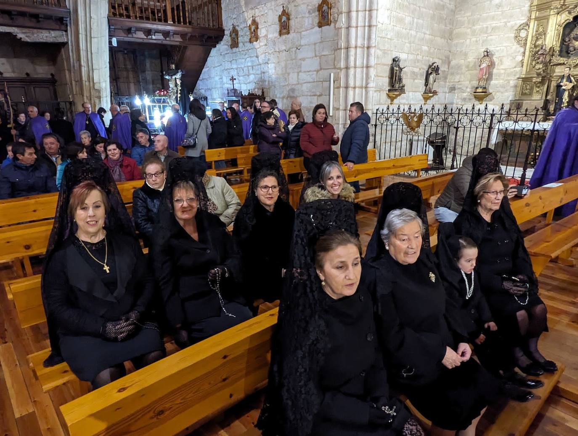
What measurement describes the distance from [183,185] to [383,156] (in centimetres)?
840

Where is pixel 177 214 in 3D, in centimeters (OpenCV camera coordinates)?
(-73, -2, 233)

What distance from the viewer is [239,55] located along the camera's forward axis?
12.3 metres

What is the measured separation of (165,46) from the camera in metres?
14.0

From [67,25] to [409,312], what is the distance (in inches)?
472

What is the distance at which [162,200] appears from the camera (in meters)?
2.30

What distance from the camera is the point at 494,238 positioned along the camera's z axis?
2586 millimetres

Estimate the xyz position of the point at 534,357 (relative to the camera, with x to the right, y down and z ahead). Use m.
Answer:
(1.62, 0.92, 2.34)

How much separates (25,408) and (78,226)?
1.27m

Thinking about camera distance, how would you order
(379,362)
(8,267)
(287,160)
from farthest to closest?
(287,160)
(8,267)
(379,362)

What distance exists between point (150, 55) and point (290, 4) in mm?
7526

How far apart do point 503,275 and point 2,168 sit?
214 inches

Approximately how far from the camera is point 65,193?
201 cm

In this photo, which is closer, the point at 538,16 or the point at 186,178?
the point at 186,178

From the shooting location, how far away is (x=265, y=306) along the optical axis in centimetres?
299

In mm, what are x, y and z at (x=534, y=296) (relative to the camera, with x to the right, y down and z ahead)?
(1702, 543, 2461)

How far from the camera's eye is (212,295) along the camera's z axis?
7.90 feet

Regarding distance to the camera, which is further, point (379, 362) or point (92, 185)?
point (92, 185)

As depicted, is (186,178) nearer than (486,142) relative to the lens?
Yes

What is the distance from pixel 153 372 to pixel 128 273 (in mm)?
782

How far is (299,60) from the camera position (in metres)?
10.1

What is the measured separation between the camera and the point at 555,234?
340cm

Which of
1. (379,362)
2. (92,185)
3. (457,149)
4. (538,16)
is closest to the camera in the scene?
(379,362)
